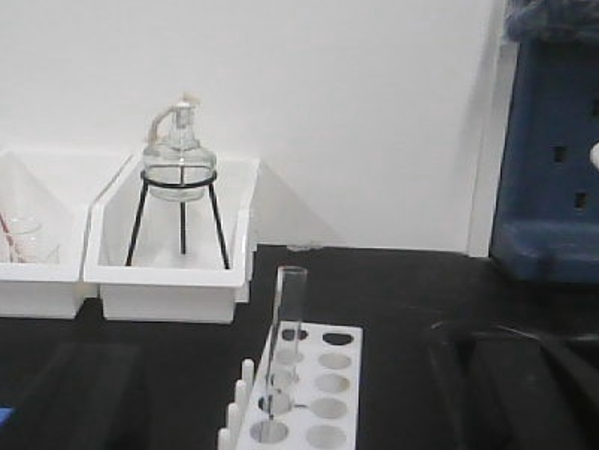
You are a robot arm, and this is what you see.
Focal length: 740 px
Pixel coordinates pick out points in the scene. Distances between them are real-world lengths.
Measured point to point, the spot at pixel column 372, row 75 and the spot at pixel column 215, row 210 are 25 cm apart.
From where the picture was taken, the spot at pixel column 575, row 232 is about 89 cm away.
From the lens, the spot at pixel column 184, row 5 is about 84 cm away.
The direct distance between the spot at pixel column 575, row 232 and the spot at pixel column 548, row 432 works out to 85 cm.
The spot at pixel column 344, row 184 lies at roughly 92 cm from the camera.
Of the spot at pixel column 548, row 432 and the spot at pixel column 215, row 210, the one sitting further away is the spot at pixel column 215, row 210.
